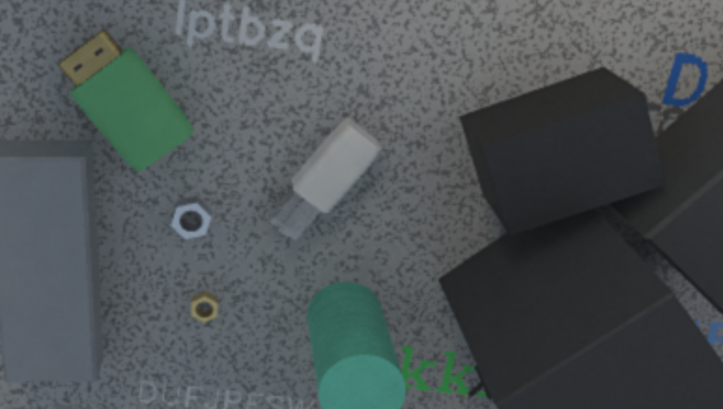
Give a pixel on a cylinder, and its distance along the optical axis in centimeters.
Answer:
(354, 357), 30.0 centimeters

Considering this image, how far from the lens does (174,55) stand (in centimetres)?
30.3

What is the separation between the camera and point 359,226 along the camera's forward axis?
0.34 m

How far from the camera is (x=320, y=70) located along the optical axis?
0.31 meters

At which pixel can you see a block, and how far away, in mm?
[563,150], 299 mm

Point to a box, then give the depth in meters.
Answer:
[600, 368], 0.277 meters

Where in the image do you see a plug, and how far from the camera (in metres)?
(126, 101), 0.297 metres

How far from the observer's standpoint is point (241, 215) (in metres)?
0.33

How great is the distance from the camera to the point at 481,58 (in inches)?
12.52

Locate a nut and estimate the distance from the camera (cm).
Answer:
(191, 206), 31.8 cm

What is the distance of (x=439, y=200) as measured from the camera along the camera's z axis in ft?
1.11

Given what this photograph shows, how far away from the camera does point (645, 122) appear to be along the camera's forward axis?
0.981ft

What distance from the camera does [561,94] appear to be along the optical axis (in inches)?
12.38
